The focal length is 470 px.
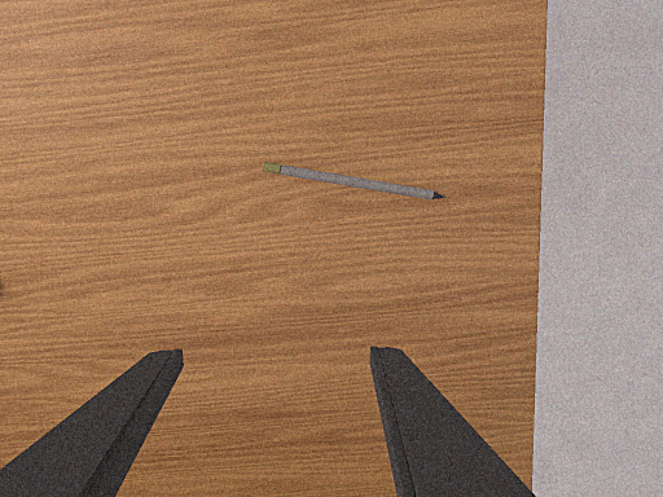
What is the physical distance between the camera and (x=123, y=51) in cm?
33.2

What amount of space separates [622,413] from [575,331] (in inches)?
10.66

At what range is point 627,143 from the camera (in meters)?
0.98

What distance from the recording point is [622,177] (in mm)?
1002

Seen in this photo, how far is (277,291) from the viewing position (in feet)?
1.27

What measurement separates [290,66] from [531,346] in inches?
11.71

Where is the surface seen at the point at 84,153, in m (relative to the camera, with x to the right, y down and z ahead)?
(-0.185, -0.071, 0.354)

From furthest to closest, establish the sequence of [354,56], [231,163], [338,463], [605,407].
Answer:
[605,407] > [338,463] > [231,163] > [354,56]

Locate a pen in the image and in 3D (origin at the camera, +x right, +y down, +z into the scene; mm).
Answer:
(350,181), at (14, -50, 352)

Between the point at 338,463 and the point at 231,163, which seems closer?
the point at 231,163

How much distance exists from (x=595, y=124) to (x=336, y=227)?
83.9 centimetres

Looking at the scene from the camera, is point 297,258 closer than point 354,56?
No

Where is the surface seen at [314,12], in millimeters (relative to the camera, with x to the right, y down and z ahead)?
(-12, -162, 324)

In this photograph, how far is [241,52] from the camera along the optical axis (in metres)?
0.33

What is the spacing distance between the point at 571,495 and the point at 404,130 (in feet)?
4.29

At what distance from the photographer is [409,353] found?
403mm

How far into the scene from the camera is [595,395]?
3.810 ft

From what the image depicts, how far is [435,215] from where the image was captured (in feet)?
1.20
